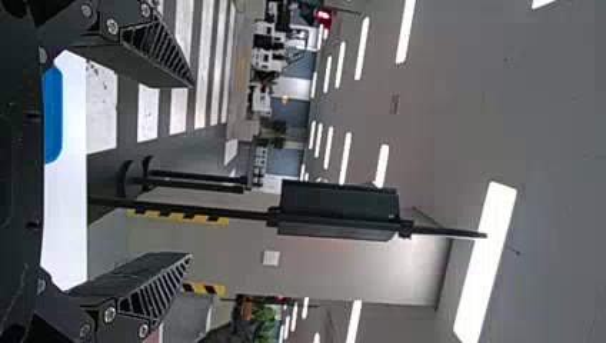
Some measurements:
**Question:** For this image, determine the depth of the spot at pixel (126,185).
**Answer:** 2.17 metres

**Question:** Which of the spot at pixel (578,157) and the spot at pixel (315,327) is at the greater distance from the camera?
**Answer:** The spot at pixel (315,327)

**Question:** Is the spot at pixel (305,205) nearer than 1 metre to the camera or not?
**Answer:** No

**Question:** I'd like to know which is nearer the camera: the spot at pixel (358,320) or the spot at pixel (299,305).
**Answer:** The spot at pixel (358,320)

